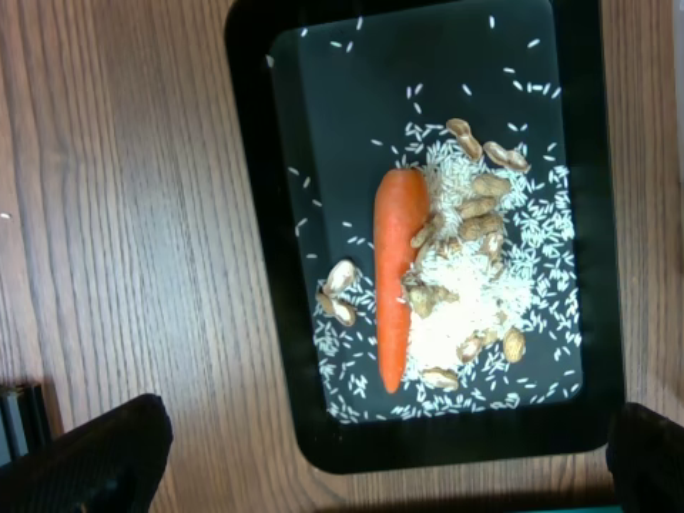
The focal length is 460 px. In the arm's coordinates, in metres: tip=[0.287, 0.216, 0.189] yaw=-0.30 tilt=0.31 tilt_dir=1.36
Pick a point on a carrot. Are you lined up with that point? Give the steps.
Carrot: pixel (398, 271)
Where the gripper would land: (397, 275)
Gap right in the image ≈ -0.001 m
Gap up in the image ≈ 0.002 m
Image right, in the arm's axes = (cos(yaw), sin(yaw)) = (cos(-0.30), sin(-0.30)) = (0.955, -0.296)
Image up, in the arm's axes = (-sin(yaw), cos(yaw)) = (0.296, 0.955)
Move = gap right × image right + gap up × image up = -0.001 × (0.955, -0.296) + 0.002 × (0.296, 0.955) = (0.000, 0.002) m
Target = tip + move = (0.287, 0.216) + (0.000, 0.002) = (0.287, 0.218) m
Distance to move = √(0.000² + 0.002²) = 0.002 m
Lined up (within 0.02 m)? 0.002 < 0.02, so yes
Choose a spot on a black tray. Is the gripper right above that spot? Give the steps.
Black tray: pixel (329, 143)
Where the gripper would land: (397, 275)
Gap right in the image ≈ -0.043 m
Gap up in the image ≈ 0.075 m
Image right, in the arm's axes = (cos(yaw), sin(yaw)) = (cos(-0.30), sin(-0.30)) = (0.955, -0.296)
Image up, in the arm's axes = (-sin(yaw), cos(yaw)) = (0.296, 0.955)
Move = gap right × image right + gap up × image up = -0.043 × (0.955, -0.296) + 0.075 × (0.296, 0.955) = (-0.019, 0.084) m
Target = tip + move = (0.287, 0.216) + (-0.019, 0.084) = (0.268, 0.300) m
Distance to move = √((-0.019)² + 0.084²) = 0.086 m
Lined up (within 0.02 m)? 0.086 ≥ 0.02, so no
